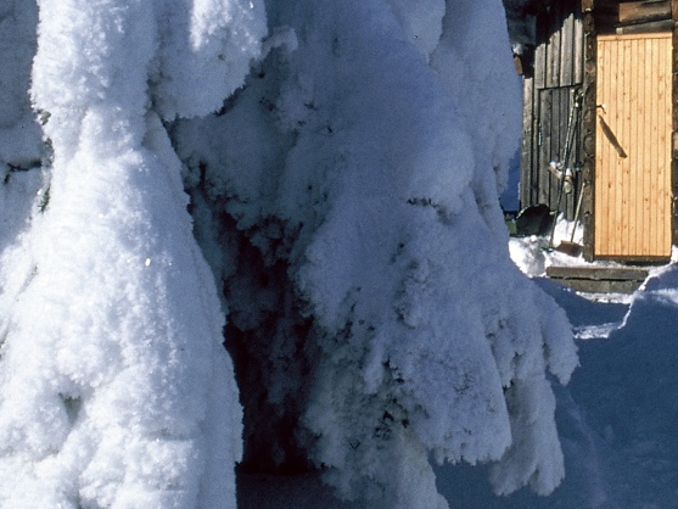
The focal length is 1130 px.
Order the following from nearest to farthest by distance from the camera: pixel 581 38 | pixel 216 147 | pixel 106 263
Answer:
1. pixel 106 263
2. pixel 216 147
3. pixel 581 38

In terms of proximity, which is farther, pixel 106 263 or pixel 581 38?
pixel 581 38

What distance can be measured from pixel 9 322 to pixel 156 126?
616 mm

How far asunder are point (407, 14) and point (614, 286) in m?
8.21

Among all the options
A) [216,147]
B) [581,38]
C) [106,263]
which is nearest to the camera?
[106,263]

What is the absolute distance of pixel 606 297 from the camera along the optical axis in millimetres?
9608

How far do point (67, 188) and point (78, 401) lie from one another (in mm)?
526

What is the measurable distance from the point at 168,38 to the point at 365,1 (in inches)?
33.4

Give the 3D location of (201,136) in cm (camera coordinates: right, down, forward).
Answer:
(-42, -37, 362)

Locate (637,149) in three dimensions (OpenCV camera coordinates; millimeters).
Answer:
(3327, -1164, 12230)

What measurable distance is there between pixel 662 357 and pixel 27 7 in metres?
4.60

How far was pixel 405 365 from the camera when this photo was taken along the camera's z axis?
3.32 meters

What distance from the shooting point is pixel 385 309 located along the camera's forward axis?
3.38m

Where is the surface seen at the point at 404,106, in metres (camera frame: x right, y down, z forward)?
(0.20, -0.46, 3.47)

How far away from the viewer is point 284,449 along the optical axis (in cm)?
432

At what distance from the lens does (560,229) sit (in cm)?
1356

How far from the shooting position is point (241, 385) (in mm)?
4134

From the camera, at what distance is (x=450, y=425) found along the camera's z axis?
10.8 ft

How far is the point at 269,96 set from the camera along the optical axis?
3692 mm

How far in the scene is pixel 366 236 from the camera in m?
3.48

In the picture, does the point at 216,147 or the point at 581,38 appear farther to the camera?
the point at 581,38

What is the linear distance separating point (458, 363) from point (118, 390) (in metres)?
1.00
